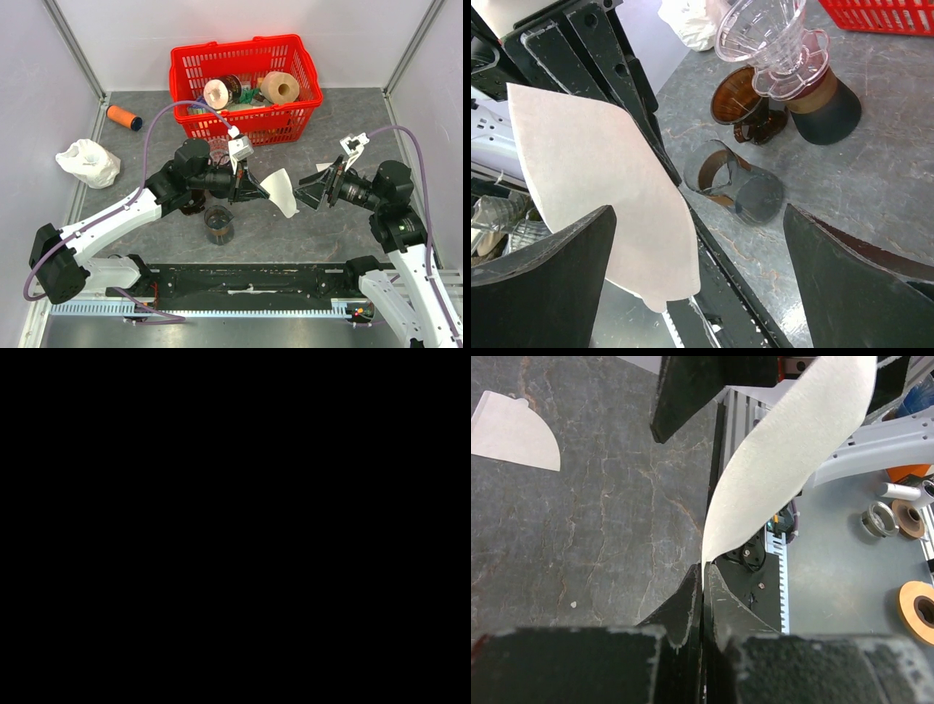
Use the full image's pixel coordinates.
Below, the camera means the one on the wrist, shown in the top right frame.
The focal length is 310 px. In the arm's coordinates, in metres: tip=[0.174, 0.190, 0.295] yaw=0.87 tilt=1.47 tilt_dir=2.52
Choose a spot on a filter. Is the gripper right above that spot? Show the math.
Filter: pixel (607, 181)
Going straight down, the gripper lands at: (862, 297)
Offset right in the image ≈ -0.032 m
Offset up in the image ≈ 0.013 m
Image right, in the arm's axes = (cos(yaw), sin(yaw)) = (cos(0.87), sin(0.87)) = (0.645, 0.764)
Image up, in the arm's axes = (-sin(yaw), cos(yaw)) = (-0.764, 0.645)
Move = offset right · image right + offset up · image up = -0.032 · (0.645, 0.764) + 0.013 · (-0.764, 0.645) = (-0.031, -0.016) m
Target = tip + move = (0.174, 0.190) + (-0.031, -0.016) = (0.143, 0.174) m
Distance to move = √((-0.031)² + (-0.016)²) = 0.035 m
Lined up (within 0.02 m)? 0.035 ≥ 0.02, so no
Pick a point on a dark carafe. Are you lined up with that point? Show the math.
Dark carafe: pixel (828, 112)
Going straight down, the gripper lands at: (862, 297)
Offset right in the image ≈ 0.030 m, ignoring height (the point only appears left of the landing spot because of the viewpoint)
Offset up in the image ≈ 0.208 m
Image right, in the arm's axes = (cos(yaw), sin(yaw)) = (cos(0.87), sin(0.87)) = (0.645, 0.764)
Image up, in the arm's axes = (-sin(yaw), cos(yaw)) = (-0.764, 0.645)
Move = offset right · image right + offset up · image up = 0.030 · (0.645, 0.764) + 0.208 · (-0.764, 0.645) = (-0.140, 0.157) m
Target = tip + move = (0.174, 0.190) + (-0.140, 0.157) = (0.034, 0.347) m
Distance to move = √((-0.140)² + 0.157²) = 0.210 m
Lined up (within 0.02 m)? 0.210 ≥ 0.02, so no
